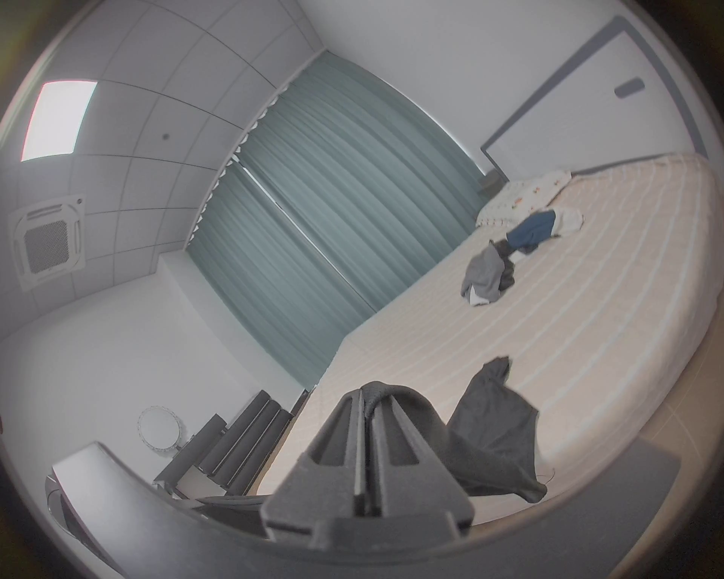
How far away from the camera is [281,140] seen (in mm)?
1686

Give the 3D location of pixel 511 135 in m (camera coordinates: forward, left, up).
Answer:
(0.783, -0.897, 0.923)

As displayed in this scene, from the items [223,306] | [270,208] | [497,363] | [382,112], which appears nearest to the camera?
[497,363]

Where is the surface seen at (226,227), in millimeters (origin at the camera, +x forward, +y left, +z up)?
(2110, 1715, 795)

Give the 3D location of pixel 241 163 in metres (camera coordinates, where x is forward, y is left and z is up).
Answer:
(1.838, 1.425, 1.499)

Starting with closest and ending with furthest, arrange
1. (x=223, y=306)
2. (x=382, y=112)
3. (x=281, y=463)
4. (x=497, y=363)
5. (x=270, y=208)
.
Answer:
(x=497, y=363) < (x=281, y=463) < (x=382, y=112) < (x=270, y=208) < (x=223, y=306)

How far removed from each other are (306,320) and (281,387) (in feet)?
3.535

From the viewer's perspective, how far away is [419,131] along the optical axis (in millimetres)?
1461

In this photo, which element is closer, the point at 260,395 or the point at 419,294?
the point at 419,294

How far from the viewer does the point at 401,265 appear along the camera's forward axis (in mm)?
1843

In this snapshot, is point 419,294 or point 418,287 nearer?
point 419,294

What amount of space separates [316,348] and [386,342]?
1.547 meters

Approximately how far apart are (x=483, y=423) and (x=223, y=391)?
2.786 m

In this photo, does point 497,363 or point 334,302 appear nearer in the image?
point 497,363

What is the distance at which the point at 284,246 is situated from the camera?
79.71 inches

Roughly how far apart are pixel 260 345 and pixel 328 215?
2.007 metres

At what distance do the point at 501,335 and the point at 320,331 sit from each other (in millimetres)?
2028

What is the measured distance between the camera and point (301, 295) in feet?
7.070

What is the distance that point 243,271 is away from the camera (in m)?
2.235

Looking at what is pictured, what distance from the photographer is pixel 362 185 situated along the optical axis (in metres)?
1.699

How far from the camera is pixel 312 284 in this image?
2.088 metres

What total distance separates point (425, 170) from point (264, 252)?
189.8cm

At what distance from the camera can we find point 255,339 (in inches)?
99.59
